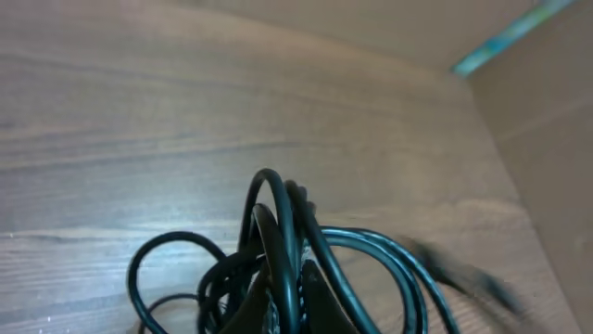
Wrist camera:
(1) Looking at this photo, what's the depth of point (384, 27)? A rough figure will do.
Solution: 64 centimeters
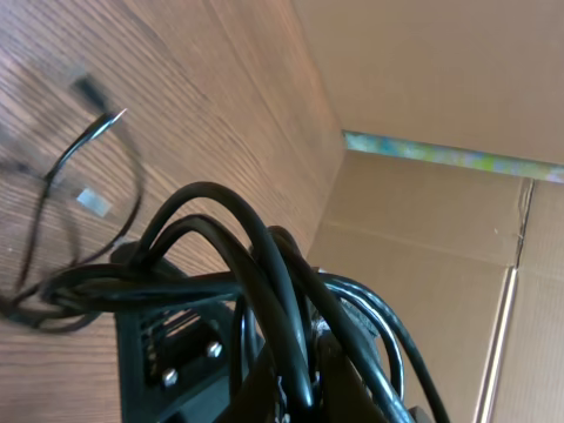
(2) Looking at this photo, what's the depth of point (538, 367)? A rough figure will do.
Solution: 66 centimeters
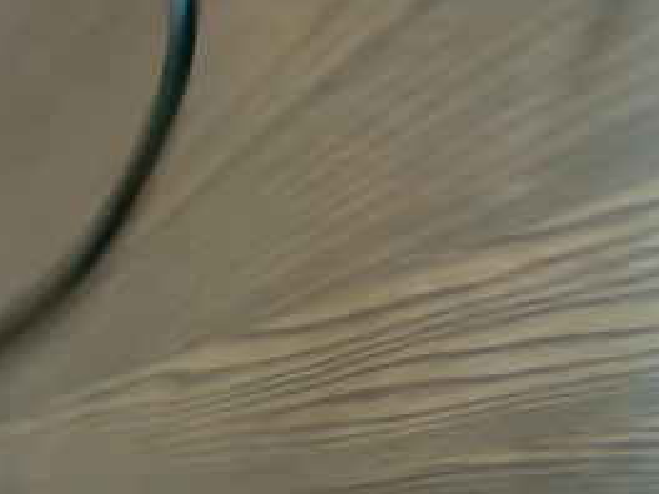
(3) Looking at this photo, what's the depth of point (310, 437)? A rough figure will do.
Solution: 33 centimeters
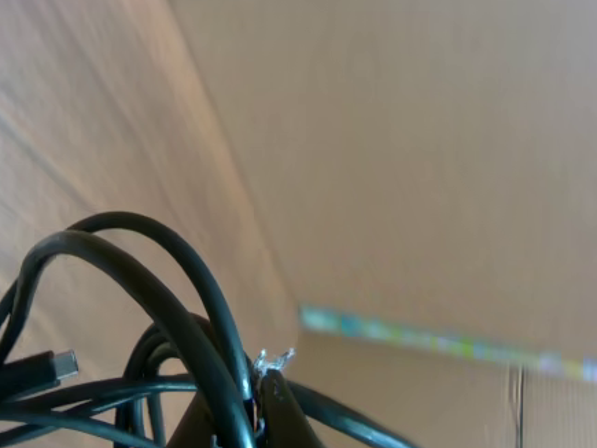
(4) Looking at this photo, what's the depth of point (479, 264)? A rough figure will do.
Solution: 72 centimeters
